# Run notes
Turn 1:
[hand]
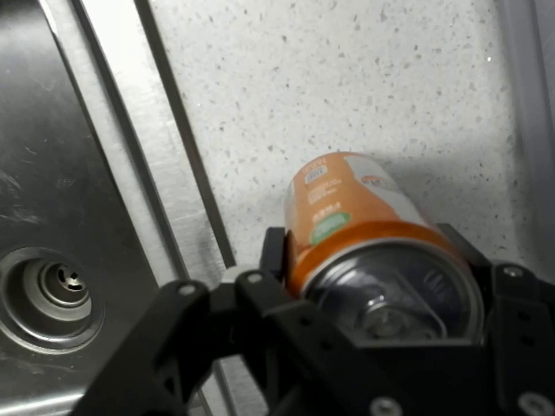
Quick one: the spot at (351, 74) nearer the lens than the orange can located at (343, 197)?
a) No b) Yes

a

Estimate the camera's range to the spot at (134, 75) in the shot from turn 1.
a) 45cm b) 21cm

b

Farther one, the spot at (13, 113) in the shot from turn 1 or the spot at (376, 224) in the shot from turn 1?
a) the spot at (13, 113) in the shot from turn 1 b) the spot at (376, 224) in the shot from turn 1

a

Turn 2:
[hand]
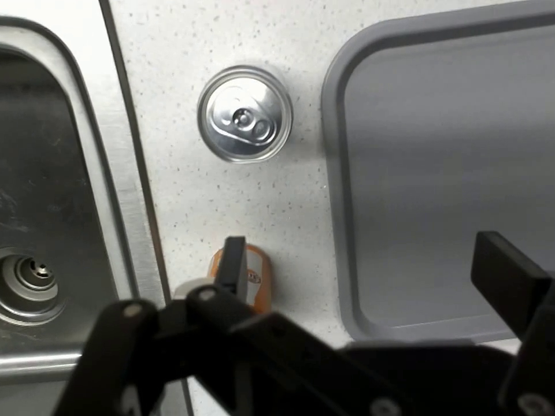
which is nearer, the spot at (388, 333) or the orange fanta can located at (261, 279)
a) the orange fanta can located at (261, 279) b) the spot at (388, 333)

a

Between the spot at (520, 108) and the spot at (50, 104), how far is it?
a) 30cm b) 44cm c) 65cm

b

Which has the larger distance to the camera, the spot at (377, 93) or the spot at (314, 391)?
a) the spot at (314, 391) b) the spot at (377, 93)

b

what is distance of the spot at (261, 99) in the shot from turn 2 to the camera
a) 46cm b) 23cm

b

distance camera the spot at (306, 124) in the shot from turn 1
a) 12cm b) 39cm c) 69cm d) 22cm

d

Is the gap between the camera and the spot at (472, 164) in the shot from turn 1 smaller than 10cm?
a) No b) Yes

a

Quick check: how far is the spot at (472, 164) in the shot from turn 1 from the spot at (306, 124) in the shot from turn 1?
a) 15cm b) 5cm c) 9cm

c

